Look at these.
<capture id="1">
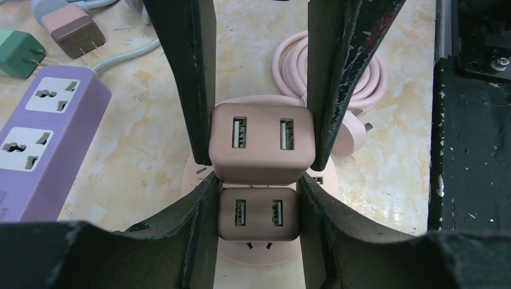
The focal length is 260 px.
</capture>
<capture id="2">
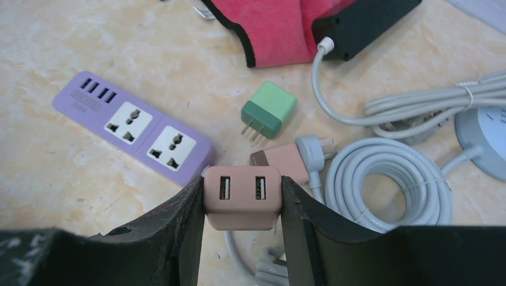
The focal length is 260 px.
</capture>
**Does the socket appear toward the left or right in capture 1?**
Left.

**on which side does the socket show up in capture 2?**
Left.

